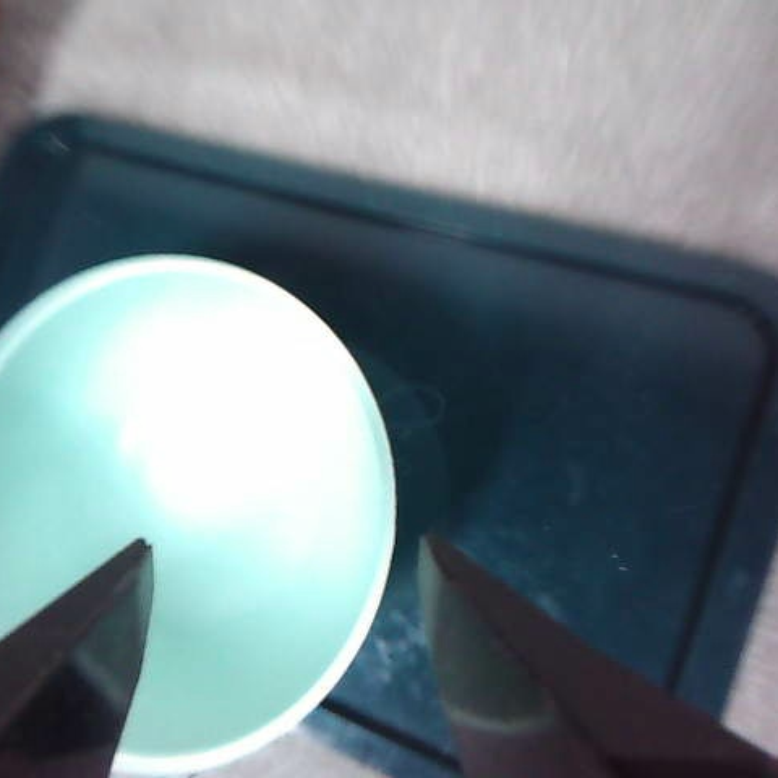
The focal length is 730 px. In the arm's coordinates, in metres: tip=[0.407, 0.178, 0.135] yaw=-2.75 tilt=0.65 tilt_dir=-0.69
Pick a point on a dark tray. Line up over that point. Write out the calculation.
Dark tray: at (595, 376)
Spot straight below the gripper: (356, 554)
Error right in the image ≈ 0.057 m
Error up in the image ≈ 0.048 m
Image right, in the arm's axes = (cos(yaw), sin(yaw)) = (cos(-2.75), sin(-2.75)) = (-0.924, -0.382)
Image up, in the arm's axes = (-sin(yaw), cos(yaw)) = (0.382, -0.924)
Move = error right × image right + error up × image up = 0.057 × (-0.924, -0.382) + 0.048 × (0.382, -0.924) = (-0.034, -0.066) m
Goal = tip + move = (0.407, 0.178) + (-0.034, -0.066) = (0.373, 0.112) m
Length of the move = √((-0.034)² + (-0.066)²) = 0.074 m
Already lined up (within 0.02 m)? 0.074 ≥ 0.02, so no
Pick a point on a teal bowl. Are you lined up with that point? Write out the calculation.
Teal bowl: at (166, 401)
Spot straight below the gripper: (356, 554)
Error right in the image ≈ -0.070 m
Error up in the image ≈ 0.045 m
Image right, in the arm's axes = (cos(yaw), sin(yaw)) = (cos(-2.75), sin(-2.75)) = (-0.924, -0.382)
Image up, in the arm's axes = (-sin(yaw), cos(yaw)) = (0.382, -0.924)
Move = error right × image right + error up × image up = -0.070 × (-0.924, -0.382) + 0.045 × (0.382, -0.924) = (0.082, -0.015) m
Goal = tip + move = (0.407, 0.178) + (0.082, -0.015) = (0.489, 0.163) m
Length of the move = √(0.082² + (-0.015)²) = 0.083 m
Lined up (within 0.02 m)? 0.083 ≥ 0.02, so no
